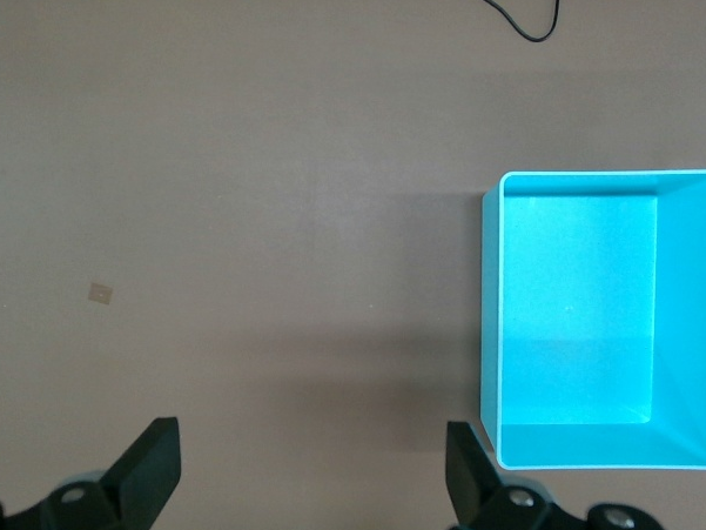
How far are the gripper fingertips from the turquoise bin at (491, 336), in cm?
About 39.7 centimetres straight-line.
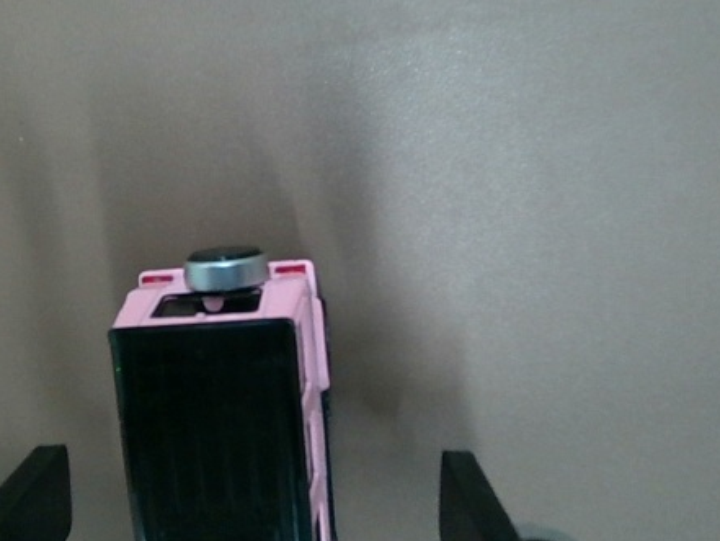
How far are the gripper fingertips from the jeep at (226, 455), in cm?
About 2.9 centimetres straight-line.
